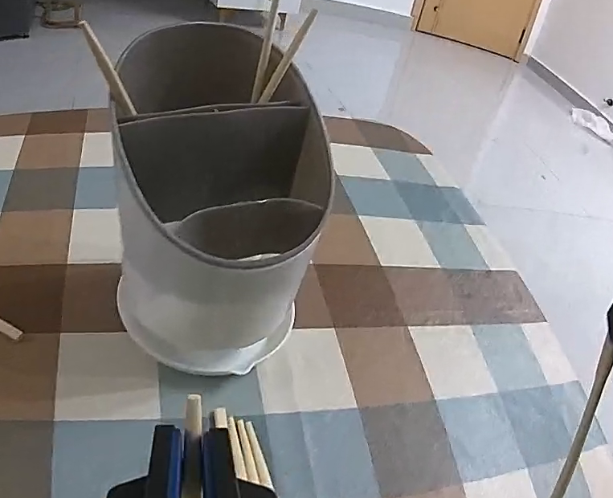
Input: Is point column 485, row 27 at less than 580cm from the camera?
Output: Yes.
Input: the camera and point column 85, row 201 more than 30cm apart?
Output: Yes.
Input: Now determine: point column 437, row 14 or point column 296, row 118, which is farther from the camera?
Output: My answer is point column 437, row 14.
